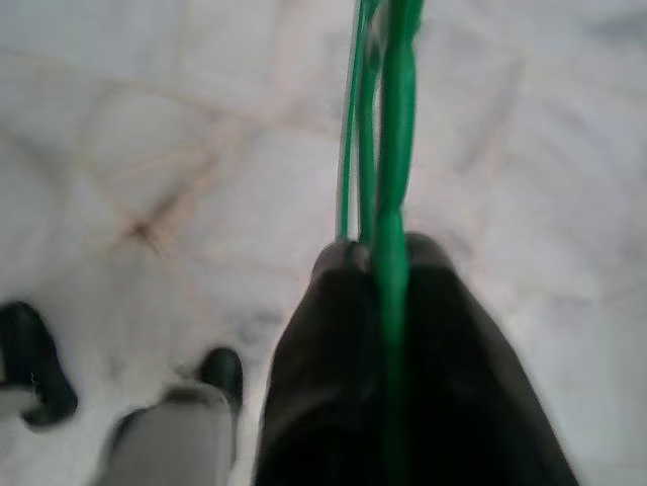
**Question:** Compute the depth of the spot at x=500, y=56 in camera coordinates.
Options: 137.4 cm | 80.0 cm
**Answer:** 80.0 cm

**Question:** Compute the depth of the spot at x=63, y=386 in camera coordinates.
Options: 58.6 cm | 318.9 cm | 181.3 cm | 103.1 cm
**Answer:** 58.6 cm

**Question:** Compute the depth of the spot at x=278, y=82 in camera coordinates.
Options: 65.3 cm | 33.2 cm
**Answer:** 65.3 cm

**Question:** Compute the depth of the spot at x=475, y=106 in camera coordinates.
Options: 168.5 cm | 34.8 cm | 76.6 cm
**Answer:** 76.6 cm

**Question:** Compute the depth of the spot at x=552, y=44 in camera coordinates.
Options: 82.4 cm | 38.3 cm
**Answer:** 82.4 cm

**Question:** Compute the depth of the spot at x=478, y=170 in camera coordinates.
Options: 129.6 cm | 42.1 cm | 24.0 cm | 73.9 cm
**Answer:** 73.9 cm

